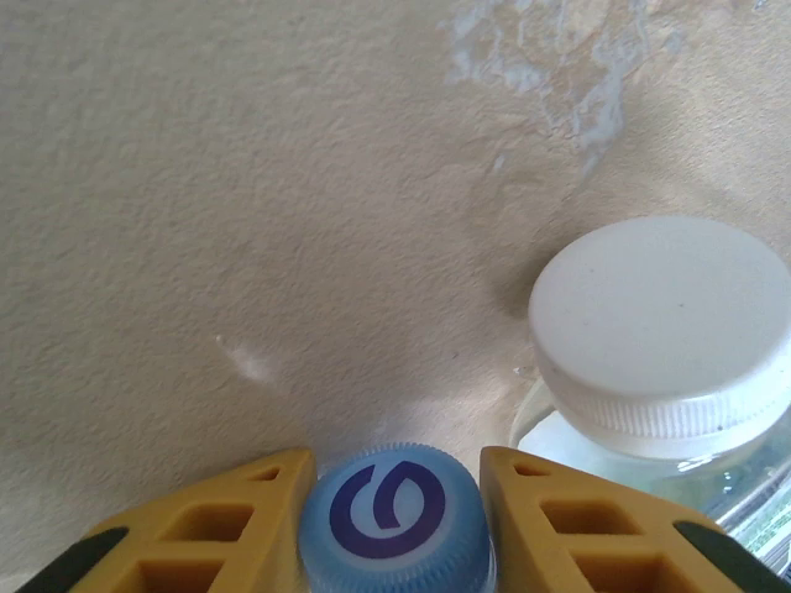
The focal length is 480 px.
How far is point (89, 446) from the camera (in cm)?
7.1
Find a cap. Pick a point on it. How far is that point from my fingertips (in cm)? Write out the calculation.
Where the fingertips would meet: at (394, 469), depth: about 9.4 cm
Cap: at (660, 314), depth: about 7.4 cm
Ahead = object depth - fingertip depth = 7.4 - 9.4 = -2.0 cm
Right of the fingertips: about 4.1 cm
Down from the fingertips: about -3.1 cm
Straight-line distance = sqrt(ahead^2 + right^2 + down^2) = sqrt((-2.0)^2 + 4.1^2 + (-3.1)^2) = 5.5 cm
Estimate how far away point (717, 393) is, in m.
0.07
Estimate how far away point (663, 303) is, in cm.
7.5
